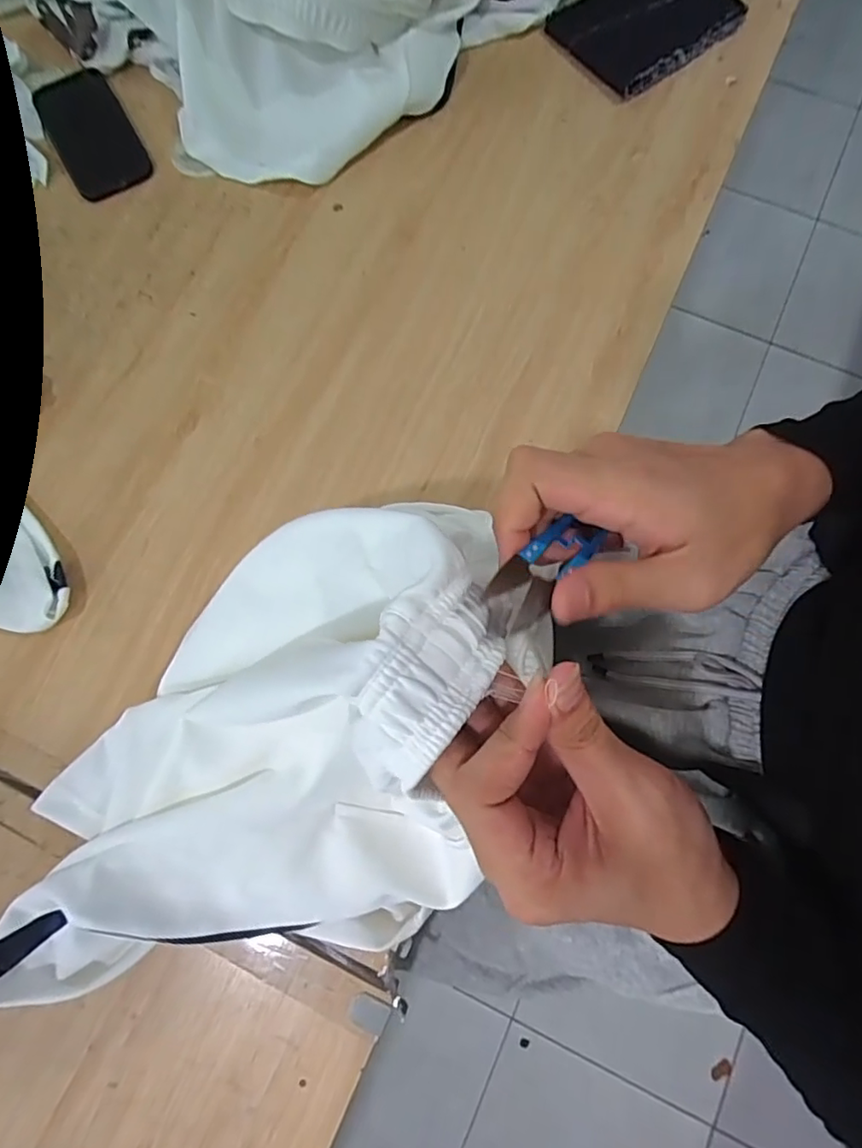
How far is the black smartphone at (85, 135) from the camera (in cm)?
59.6
